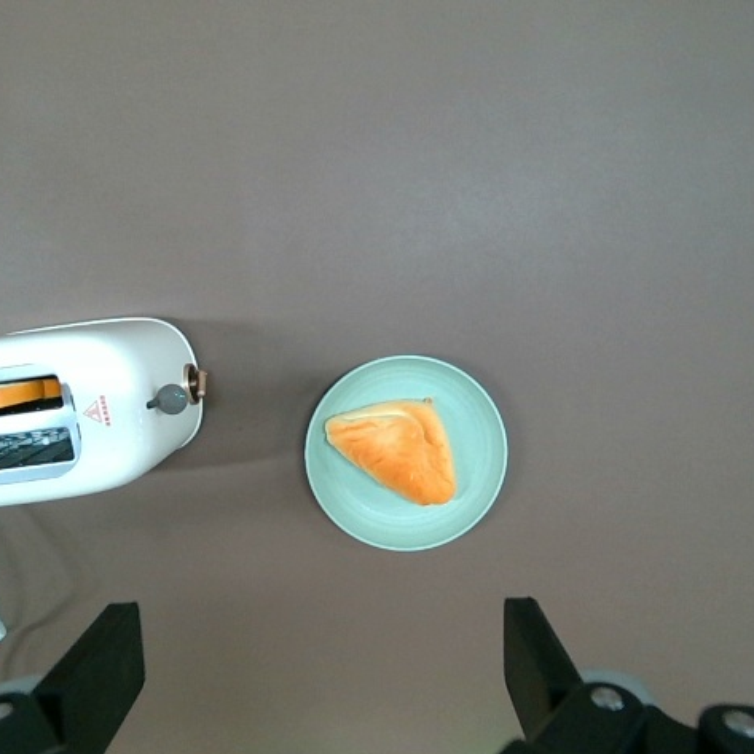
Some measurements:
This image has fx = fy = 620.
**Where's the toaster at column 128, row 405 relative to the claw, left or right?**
left

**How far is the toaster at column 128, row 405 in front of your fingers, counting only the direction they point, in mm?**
314 mm

